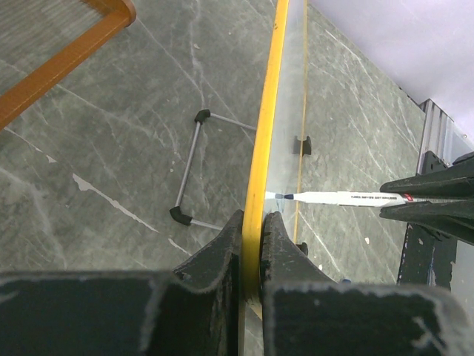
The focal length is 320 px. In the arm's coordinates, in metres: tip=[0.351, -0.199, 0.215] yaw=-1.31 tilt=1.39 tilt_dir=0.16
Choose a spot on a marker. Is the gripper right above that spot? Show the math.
Marker: pixel (335, 198)
Where the gripper would land: (257, 217)
Gap right in the image ≈ 0.069 m
Gap up in the image ≈ 0.034 m
Image right, in the arm's axes = (cos(yaw), sin(yaw)) = (cos(-1.31), sin(-1.31)) = (0.258, -0.966)
Image up, in the arm's axes = (-sin(yaw), cos(yaw)) = (0.966, 0.258)
Move = gap right × image right + gap up × image up = 0.069 × (0.258, -0.966) + 0.034 × (0.966, 0.258) = (0.051, -0.058) m
Goal = tip + move = (0.351, -0.199) + (0.051, -0.058) = (0.402, -0.257) m
Length of the move = √(0.051² + (-0.058)²) = 0.077 m
Lined up (within 0.02 m)? 0.077 ≥ 0.02, so no
